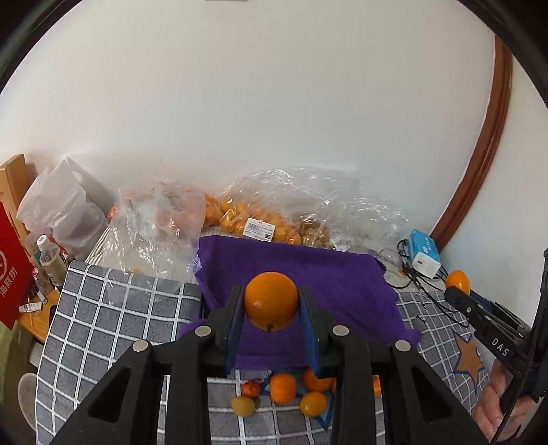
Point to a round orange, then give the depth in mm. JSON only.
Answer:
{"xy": [271, 302], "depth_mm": 100}

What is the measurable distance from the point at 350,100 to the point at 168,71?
0.386 meters

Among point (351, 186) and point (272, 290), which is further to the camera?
point (351, 186)

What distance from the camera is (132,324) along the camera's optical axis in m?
0.224

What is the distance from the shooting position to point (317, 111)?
0.371m

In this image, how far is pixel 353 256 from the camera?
15.73 inches

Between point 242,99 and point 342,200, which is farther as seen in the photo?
point 342,200

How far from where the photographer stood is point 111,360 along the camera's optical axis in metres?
0.173

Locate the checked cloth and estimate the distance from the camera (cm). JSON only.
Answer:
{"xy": [103, 319], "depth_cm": 20.9}

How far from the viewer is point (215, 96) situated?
33.9cm

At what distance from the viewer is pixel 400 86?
1.043 ft

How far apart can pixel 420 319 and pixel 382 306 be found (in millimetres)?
114

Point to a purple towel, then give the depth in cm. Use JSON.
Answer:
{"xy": [346, 284], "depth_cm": 37.5}

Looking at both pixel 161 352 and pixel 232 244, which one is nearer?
pixel 161 352

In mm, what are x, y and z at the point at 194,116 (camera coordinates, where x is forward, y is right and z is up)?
(359, -156, 250)

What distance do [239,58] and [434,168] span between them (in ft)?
1.905

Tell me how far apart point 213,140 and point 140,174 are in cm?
20.3

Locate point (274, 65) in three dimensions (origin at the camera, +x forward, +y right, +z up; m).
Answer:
(0.306, 0.009, 0.334)

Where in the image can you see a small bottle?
[51,256]

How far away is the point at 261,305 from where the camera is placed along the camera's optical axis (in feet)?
0.324

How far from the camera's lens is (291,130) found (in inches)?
15.58

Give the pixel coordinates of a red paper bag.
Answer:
(11, 270)

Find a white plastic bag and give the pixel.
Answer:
[64, 208]
